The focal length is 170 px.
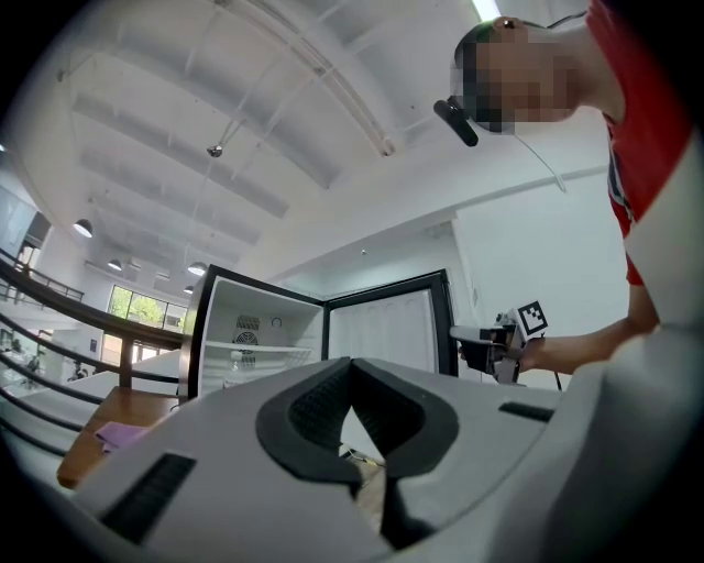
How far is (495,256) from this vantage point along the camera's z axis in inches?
41.32

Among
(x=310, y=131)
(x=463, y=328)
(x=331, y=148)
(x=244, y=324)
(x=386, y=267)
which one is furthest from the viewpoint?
(x=386, y=267)

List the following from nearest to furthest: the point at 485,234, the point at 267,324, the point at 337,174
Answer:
the point at 267,324, the point at 485,234, the point at 337,174

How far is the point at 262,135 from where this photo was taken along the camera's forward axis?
174.9 centimetres

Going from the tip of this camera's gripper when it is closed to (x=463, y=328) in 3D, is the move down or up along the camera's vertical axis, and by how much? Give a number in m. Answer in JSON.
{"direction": "down", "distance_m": 0.037}

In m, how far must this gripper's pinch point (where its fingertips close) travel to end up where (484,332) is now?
0.272

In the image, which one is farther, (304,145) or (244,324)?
(304,145)

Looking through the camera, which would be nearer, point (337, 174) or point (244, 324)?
point (244, 324)

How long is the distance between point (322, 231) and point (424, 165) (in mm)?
1638

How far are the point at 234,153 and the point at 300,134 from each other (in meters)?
1.267

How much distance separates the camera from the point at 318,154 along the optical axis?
2.293 meters

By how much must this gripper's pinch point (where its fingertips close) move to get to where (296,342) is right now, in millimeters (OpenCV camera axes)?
(-236, 206, 534)

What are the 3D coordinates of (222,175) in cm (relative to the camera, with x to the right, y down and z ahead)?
(-252.9, -205.9, 245.0)

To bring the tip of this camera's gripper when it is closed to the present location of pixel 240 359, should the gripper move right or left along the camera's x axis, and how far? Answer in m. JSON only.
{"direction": "left", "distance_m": 0.326}

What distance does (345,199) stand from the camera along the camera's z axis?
232.8 centimetres

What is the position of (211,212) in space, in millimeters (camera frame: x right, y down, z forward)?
(-3470, -1673, 3236)

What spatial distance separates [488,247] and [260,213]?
14.112 feet

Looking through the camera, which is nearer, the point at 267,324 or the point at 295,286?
the point at 267,324

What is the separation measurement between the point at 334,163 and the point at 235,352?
300.3 cm

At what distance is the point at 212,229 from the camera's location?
360.2cm

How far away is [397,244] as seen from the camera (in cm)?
388.4

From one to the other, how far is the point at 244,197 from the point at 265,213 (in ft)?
2.250

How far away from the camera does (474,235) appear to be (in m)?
1.188

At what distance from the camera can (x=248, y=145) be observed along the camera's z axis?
2.008m

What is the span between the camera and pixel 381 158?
2122mm

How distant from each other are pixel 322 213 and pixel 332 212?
0.253m

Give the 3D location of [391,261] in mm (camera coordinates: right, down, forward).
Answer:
(944, -455, 3911)
